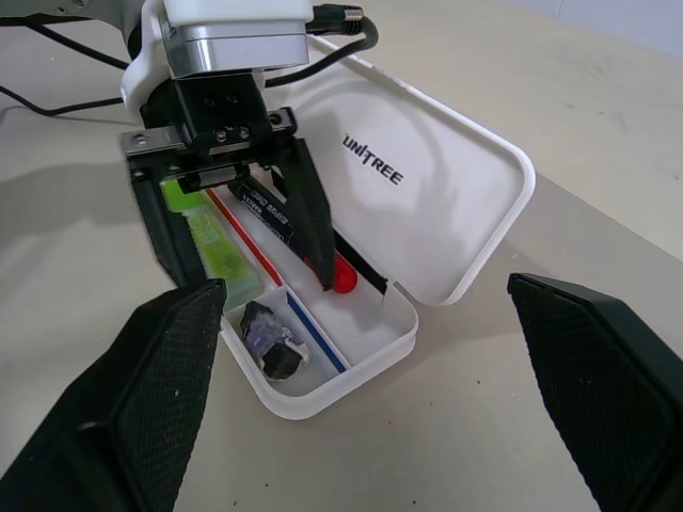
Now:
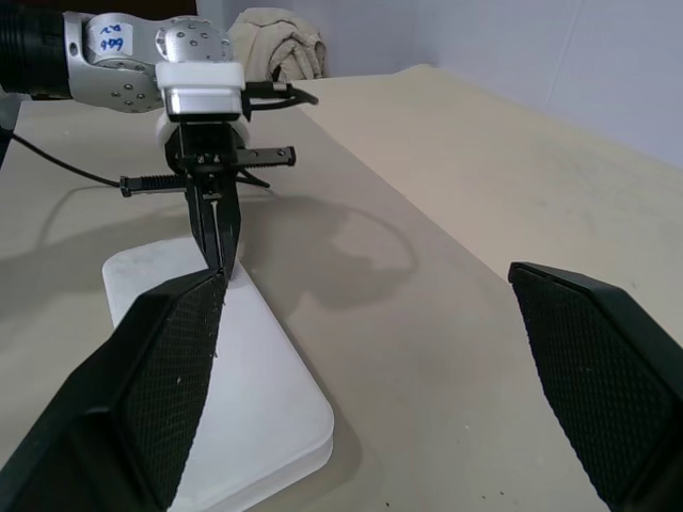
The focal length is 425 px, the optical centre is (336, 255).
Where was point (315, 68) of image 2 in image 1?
out of view
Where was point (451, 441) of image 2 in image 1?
hidden
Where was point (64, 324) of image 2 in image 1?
[97, 237]
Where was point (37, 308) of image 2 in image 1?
[63, 223]
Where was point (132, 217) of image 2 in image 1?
hidden
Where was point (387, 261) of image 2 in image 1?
hidden
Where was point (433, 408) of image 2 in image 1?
[501, 290]
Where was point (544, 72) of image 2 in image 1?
out of view
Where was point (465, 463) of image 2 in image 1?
hidden
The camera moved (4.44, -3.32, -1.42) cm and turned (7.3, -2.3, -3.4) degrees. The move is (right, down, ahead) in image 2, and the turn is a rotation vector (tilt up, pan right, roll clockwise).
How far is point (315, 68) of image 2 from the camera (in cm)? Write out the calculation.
Match in image 1: out of view, so can't triangulate
Depth by eye ≈ 124.3 cm
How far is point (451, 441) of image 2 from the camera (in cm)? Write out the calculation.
Match in image 1: hidden, so can't triangulate
Depth by eye ≈ 23.2 cm
